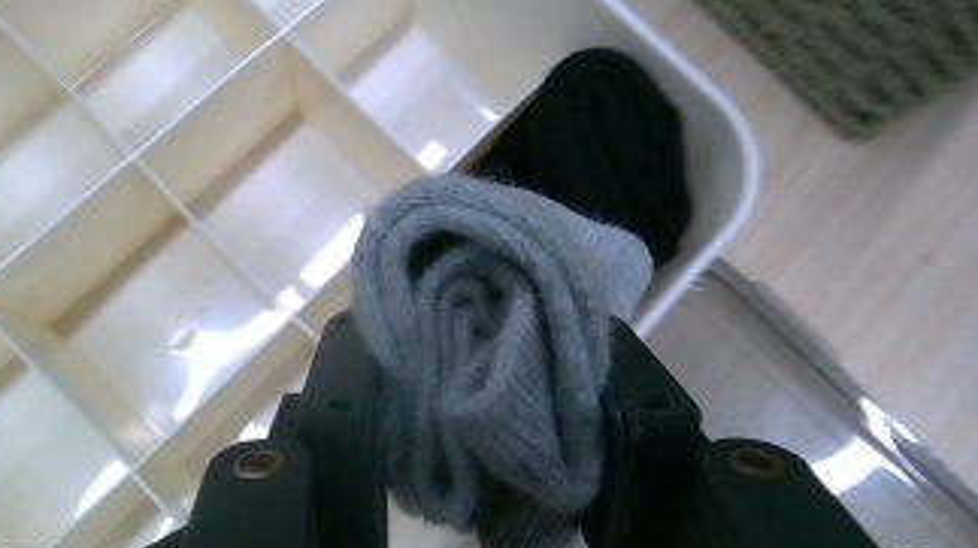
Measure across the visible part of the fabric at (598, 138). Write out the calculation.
Real size ~ 4.6 cm
Endpoints: (530, 105), (686, 180)
Size in pixels = sqrt((686 - 530)**2 + (180 - 105)**2) = 173 px
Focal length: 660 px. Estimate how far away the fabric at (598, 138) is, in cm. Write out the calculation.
Depth = focal length * real size / size in pixels = 660 * 4.6 / 173 = 17.5 cm
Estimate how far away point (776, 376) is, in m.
0.240
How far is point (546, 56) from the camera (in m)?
0.205
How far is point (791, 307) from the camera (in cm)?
24.6
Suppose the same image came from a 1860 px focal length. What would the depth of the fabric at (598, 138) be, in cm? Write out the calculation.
Depth = focal length * real size / size in pixels = 1860 * 4.6 / 173 = 49.5 cm
